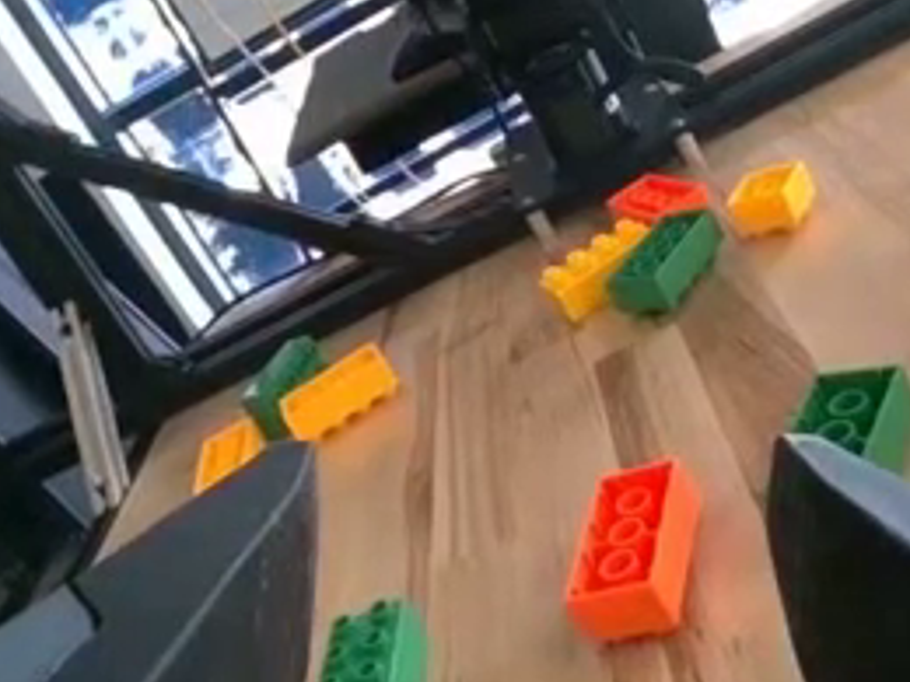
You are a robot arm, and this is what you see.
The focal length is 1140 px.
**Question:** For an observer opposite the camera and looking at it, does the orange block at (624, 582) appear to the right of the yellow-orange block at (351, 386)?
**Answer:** no

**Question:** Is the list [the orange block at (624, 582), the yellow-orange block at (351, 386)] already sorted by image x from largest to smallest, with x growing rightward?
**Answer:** yes

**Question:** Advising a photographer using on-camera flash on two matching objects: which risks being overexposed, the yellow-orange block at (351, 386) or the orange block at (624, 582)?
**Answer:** the orange block

